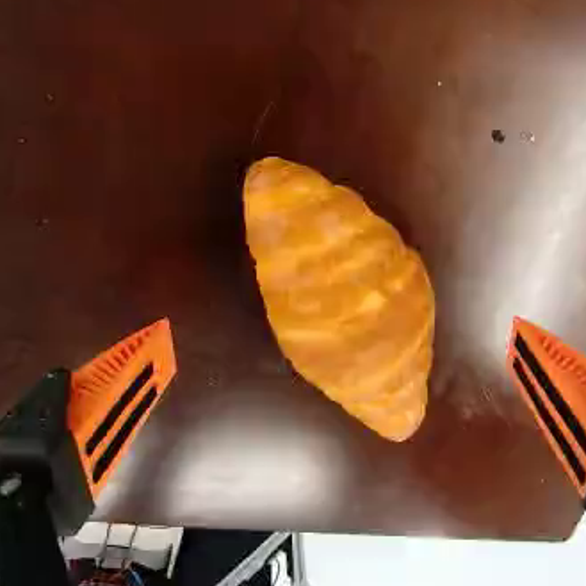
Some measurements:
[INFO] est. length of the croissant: 110 mm.
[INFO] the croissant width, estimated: 65 mm.
